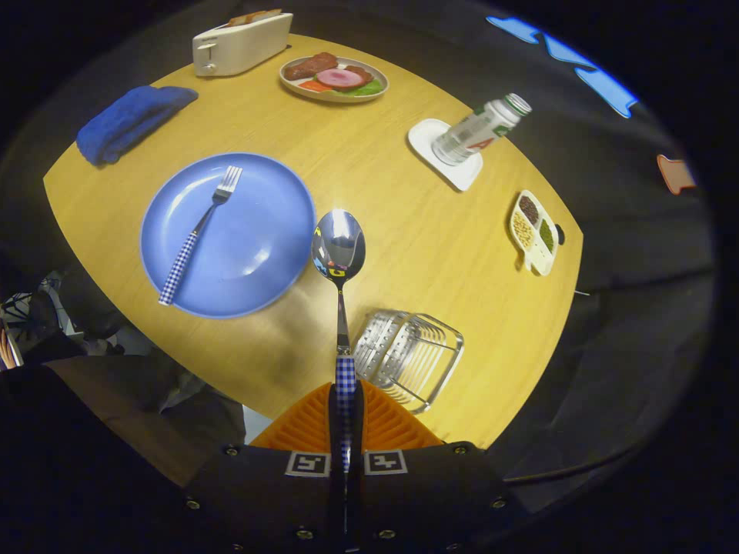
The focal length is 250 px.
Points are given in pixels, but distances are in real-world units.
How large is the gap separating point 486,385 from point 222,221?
0.475 m

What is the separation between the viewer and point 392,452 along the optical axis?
0.206 ft

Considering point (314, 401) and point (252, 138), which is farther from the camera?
point (252, 138)

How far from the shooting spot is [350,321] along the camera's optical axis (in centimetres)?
29.3

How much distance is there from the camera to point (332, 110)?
327mm

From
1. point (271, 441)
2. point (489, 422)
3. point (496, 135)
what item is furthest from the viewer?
point (489, 422)

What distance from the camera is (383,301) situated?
1.017 feet

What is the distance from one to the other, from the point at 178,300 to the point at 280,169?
20.8 centimetres

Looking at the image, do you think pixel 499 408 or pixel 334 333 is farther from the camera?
pixel 499 408

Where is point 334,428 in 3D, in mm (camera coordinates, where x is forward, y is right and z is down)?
(86, -13, 72)

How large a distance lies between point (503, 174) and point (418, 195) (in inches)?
9.63

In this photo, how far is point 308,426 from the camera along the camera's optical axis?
8.5 cm

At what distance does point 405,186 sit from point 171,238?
0.321m

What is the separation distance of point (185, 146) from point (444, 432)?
641 millimetres

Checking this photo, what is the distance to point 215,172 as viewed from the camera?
9.52 inches

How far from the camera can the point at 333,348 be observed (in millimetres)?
284

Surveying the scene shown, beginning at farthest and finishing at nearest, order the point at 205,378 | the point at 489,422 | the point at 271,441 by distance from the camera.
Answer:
the point at 489,422 → the point at 205,378 → the point at 271,441

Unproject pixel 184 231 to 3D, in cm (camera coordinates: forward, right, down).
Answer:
(23.0, -21.1, -6.3)

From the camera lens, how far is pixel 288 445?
70mm

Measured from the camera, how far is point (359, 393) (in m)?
0.117

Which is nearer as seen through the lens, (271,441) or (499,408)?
(271,441)

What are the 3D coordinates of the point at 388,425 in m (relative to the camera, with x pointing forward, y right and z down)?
(0.089, 0.009, 0.071)

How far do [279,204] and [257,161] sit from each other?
0.072 m
